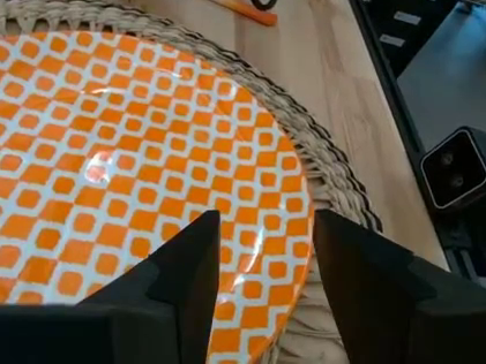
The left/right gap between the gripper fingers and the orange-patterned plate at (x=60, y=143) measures 10.4 centimeters to the left.
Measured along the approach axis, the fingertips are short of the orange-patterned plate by 9.5 centimeters.
